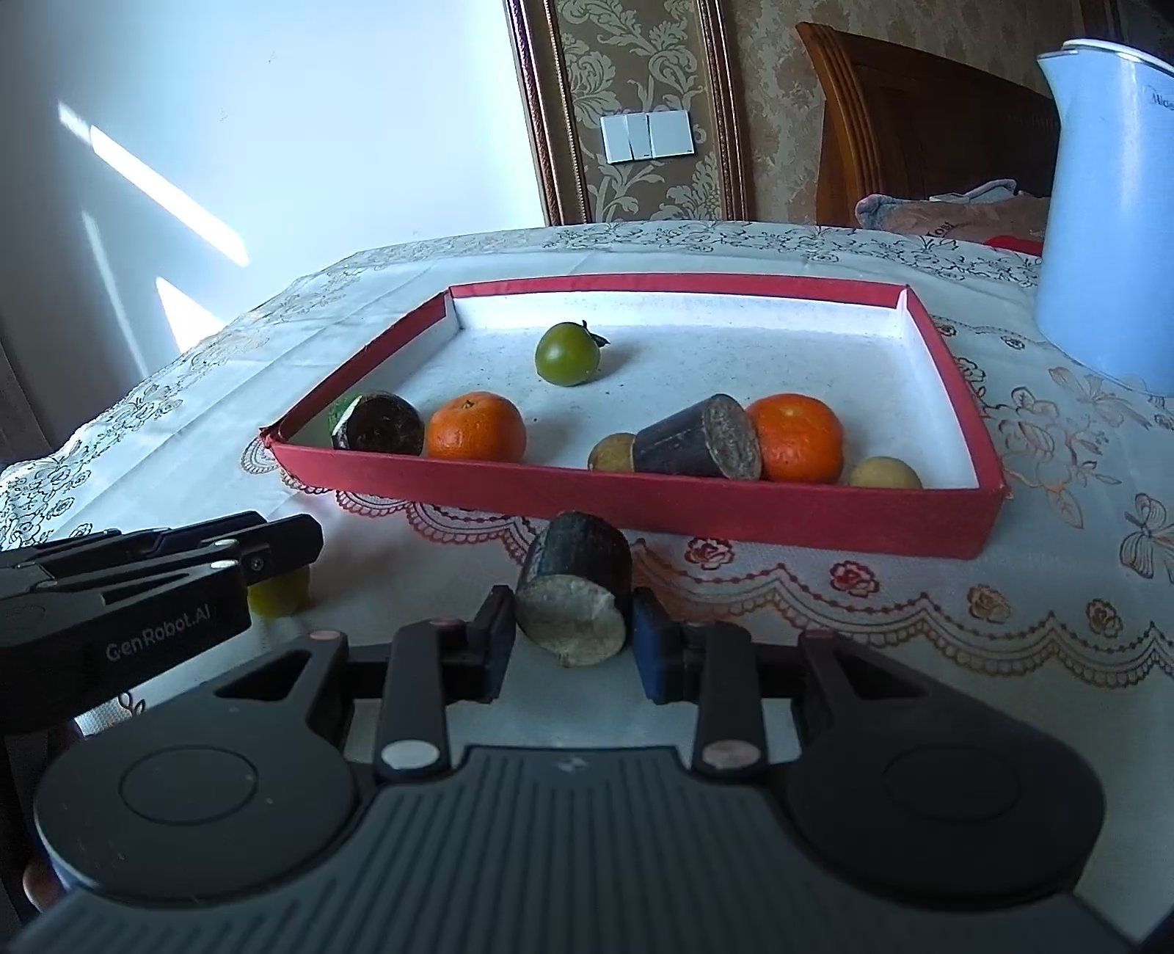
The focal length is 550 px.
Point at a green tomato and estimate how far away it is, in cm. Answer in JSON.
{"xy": [569, 349], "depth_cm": 28.4}
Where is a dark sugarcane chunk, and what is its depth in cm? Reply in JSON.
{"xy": [572, 601], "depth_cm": 13.1}
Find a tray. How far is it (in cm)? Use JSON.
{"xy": [858, 346], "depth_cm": 28.5}
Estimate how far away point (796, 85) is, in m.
0.915
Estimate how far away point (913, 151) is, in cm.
93.6
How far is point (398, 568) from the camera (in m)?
0.208
